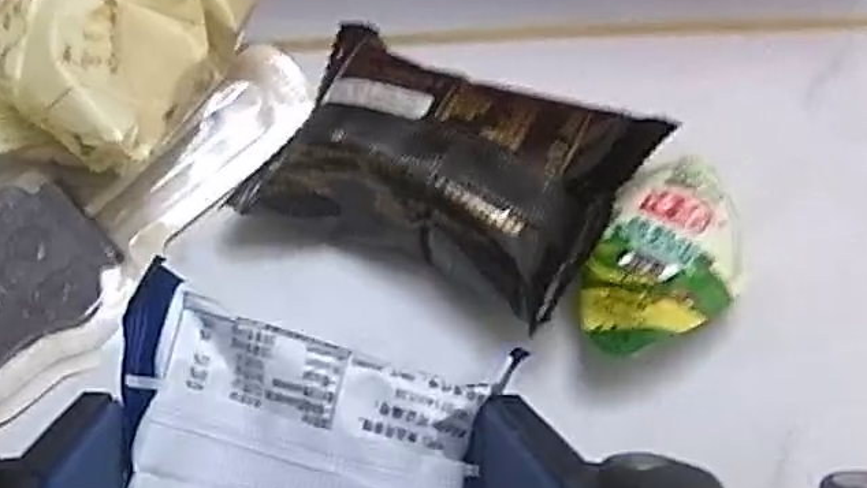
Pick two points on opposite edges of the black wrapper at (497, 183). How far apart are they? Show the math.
Real span ≈ 6.4 cm
Endpoints: (313, 110), (604, 226)
Apparent span = √((604 − 313)² + (226 − 110)²) = 313 px
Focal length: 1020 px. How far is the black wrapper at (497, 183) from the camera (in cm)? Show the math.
Depth = focal length × real span ÷ apparent span = 1020 × 6.4 ÷ 313 = 20.9 cm
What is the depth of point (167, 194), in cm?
23.0
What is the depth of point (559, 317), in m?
0.20
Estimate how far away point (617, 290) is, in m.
0.19
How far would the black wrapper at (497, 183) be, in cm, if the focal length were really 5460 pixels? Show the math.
Depth = focal length × real span ÷ apparent span = 5460 × 6.4 ÷ 313 = 111.6 cm
